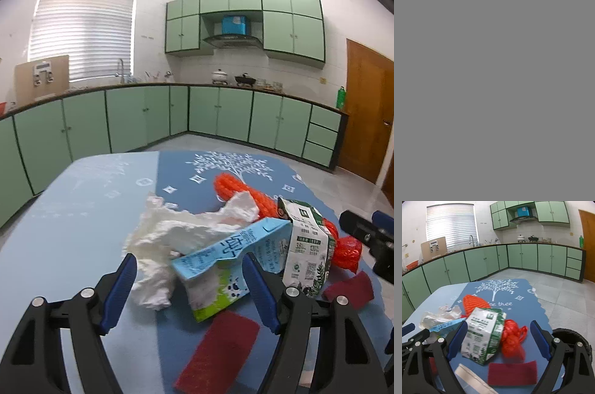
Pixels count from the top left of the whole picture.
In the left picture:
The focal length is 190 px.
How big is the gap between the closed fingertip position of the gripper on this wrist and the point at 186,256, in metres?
0.020

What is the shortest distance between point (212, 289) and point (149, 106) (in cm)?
211.0

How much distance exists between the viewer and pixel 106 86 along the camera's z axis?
1.319m

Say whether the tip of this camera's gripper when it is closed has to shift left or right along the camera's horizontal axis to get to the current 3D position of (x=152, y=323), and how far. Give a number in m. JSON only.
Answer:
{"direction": "left", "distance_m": 0.034}

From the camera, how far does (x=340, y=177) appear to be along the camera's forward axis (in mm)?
1734

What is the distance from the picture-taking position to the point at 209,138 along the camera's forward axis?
2.470 m

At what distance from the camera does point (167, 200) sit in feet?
0.983

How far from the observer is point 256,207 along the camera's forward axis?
192mm

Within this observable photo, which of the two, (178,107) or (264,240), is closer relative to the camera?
(264,240)

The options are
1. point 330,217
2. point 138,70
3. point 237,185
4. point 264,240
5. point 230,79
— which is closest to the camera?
point 264,240

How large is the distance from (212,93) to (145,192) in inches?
91.97

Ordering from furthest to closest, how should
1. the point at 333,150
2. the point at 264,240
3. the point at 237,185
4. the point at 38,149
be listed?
the point at 333,150 > the point at 38,149 > the point at 237,185 > the point at 264,240

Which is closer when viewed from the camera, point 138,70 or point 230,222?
point 230,222

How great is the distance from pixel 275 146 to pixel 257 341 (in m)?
2.305

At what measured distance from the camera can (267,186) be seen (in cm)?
35.5

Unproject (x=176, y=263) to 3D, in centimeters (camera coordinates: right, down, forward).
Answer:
(-1.6, 5.3, 14.0)

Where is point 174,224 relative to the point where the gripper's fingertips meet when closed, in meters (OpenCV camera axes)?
(-0.013, -0.020, 0.018)

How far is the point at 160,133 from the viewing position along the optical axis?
217.4 centimetres

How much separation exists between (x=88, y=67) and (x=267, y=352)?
2437 mm

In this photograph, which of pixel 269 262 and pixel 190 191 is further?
pixel 190 191

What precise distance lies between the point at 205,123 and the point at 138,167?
2.296m

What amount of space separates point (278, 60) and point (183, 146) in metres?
1.889

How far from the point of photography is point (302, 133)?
1.825 m

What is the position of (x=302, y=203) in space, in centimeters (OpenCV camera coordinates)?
(13.9, 0.7, 21.4)

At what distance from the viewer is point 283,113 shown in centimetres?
184.7

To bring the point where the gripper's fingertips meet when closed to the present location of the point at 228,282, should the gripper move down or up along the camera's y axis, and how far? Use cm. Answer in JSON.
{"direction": "down", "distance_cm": 3.1}

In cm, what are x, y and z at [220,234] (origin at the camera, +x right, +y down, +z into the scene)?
(2.0, 3.2, 15.8)
